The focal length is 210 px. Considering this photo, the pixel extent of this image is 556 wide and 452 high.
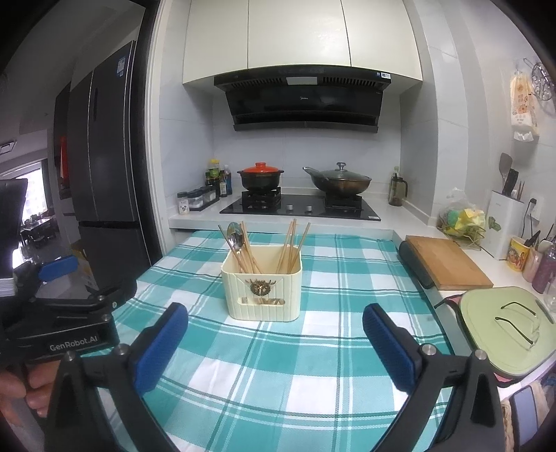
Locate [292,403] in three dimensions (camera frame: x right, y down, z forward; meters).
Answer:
(0.029, 0.255, 0.262)

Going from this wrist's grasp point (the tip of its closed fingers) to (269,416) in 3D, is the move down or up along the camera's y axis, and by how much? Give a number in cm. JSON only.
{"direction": "down", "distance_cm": 22.8}

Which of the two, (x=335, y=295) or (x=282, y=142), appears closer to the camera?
(x=335, y=295)

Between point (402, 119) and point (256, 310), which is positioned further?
point (402, 119)

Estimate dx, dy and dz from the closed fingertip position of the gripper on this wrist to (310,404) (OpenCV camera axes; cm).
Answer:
(5.5, 21.8, 12.9)

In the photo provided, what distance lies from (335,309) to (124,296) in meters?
0.437

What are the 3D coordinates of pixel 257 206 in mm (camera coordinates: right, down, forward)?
(-83, -171, 1063)

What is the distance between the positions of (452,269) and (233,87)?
124.2 cm

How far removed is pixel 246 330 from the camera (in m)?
0.417

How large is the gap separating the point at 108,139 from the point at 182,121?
437 millimetres

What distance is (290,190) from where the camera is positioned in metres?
1.355

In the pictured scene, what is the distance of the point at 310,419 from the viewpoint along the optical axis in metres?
0.232

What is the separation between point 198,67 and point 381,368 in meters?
1.383

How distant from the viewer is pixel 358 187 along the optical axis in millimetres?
934

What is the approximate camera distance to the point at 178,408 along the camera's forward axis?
23.7 centimetres

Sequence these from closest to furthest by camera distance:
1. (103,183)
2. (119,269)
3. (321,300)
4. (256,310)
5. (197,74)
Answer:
(256,310), (321,300), (197,74), (103,183), (119,269)

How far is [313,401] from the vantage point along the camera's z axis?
262 millimetres

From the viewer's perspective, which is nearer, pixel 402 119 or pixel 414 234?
pixel 414 234

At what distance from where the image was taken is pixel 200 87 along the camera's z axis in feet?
3.172

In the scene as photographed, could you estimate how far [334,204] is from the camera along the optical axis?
1.018 m

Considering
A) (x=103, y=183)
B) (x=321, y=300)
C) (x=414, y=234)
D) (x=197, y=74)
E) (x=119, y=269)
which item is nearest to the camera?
(x=321, y=300)

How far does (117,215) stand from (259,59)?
3.635 ft

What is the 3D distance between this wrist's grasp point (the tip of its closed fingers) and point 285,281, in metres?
0.270

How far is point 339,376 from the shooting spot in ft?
0.990

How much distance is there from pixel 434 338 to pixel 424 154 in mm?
884

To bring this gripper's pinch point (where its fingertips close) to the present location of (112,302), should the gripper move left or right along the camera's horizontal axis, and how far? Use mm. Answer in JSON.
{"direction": "left", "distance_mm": 114}

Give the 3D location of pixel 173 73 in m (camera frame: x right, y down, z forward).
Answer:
(-0.516, -0.859, 0.755)
